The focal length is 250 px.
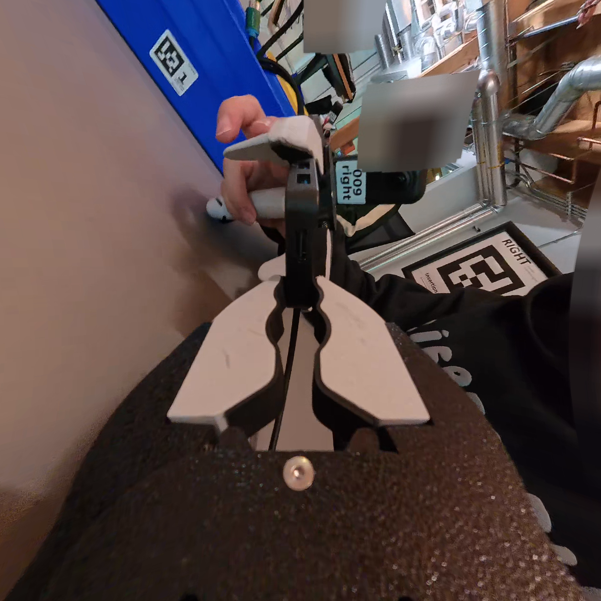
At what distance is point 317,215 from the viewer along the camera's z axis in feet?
0.339

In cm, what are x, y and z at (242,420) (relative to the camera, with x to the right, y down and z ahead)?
(-1.5, 3.1, 6.6)

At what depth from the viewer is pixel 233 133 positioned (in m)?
0.174

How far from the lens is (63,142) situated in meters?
0.147

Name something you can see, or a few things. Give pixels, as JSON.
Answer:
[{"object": "thin black lead", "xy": [288, 374]}]

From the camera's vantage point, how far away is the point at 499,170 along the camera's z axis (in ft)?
10.184

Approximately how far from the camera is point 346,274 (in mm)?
400

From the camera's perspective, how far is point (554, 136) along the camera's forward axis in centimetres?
270.0

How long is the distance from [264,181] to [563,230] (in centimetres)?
417.1

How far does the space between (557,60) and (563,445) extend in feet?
14.671

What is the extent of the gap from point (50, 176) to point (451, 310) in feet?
1.563

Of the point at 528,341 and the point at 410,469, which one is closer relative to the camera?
the point at 410,469

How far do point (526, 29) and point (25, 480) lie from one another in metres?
4.465

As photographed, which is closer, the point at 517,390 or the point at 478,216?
the point at 517,390

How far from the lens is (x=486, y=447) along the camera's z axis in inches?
2.24

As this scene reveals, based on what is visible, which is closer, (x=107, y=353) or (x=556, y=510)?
(x=107, y=353)

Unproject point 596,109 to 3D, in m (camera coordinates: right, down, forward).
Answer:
(2.441, -1.576, 2.080)

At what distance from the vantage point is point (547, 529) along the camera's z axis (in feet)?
0.768
